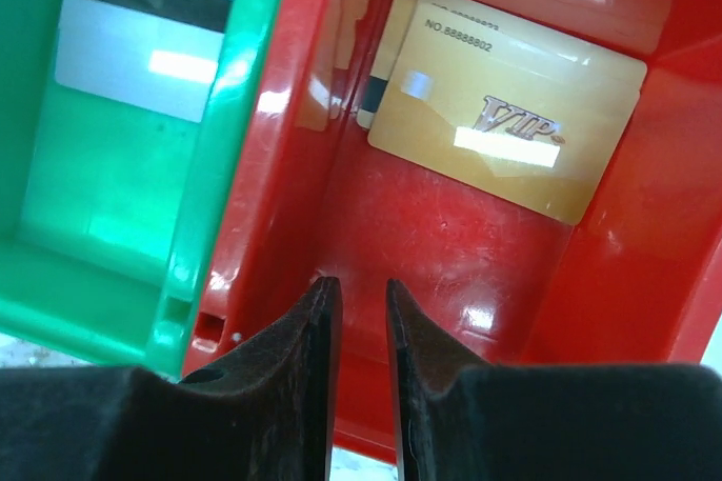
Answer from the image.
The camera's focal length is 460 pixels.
Input: To centre the green bin near (79, 180) in the frame, would a left or right pan of the camera help?
A) left
B) right
Output: A
Input: Going by the picture, should the glossy red plastic bin near (603, 291) be shifted left or right to make it less off-centre?
A) right
B) left
Output: B
Input: Which way should the camera pan to bring the gold credit card near (510, 99) to the middle of the frame: left or right?
A) left
B) right
Output: B
